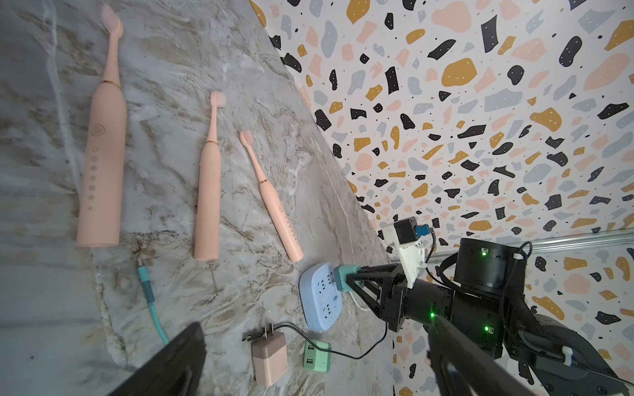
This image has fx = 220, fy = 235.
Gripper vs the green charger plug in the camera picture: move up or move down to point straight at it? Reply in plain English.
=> Go down.
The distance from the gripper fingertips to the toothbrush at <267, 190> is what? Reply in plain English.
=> 270 mm.
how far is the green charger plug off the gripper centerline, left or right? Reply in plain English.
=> Roughly 4 mm right.
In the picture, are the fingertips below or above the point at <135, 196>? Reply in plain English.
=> In the picture, the fingertips are below the point at <135, 196>.
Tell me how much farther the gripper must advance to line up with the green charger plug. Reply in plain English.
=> 149 mm in the pointing direction.
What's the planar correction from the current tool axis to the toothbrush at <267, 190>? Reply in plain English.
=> The gripper should go 71 mm left and 48 mm down.
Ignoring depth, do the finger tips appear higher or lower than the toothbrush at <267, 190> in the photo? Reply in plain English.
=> In the photo, the finger tips appear lower than the toothbrush at <267, 190>.
